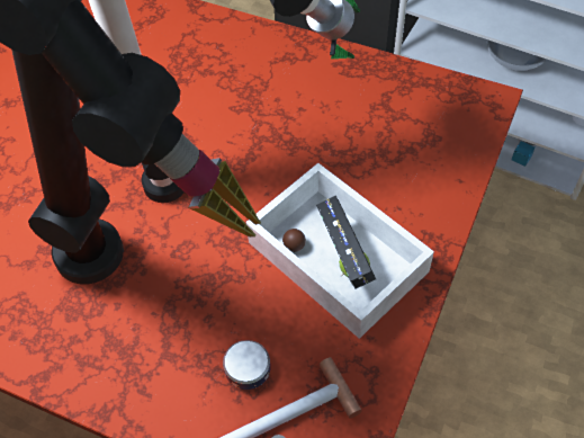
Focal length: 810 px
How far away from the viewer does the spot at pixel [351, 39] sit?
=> 2.52 meters
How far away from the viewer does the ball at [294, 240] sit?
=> 1.58 meters
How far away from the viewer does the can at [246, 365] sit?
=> 1.44 meters
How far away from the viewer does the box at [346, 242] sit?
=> 1.51 meters
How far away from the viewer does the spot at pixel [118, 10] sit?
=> 1.28 meters
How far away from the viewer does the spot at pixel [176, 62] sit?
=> 1.91 meters
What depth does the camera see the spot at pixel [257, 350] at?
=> 1.46 meters
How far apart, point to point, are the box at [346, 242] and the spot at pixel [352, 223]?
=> 0.14 meters
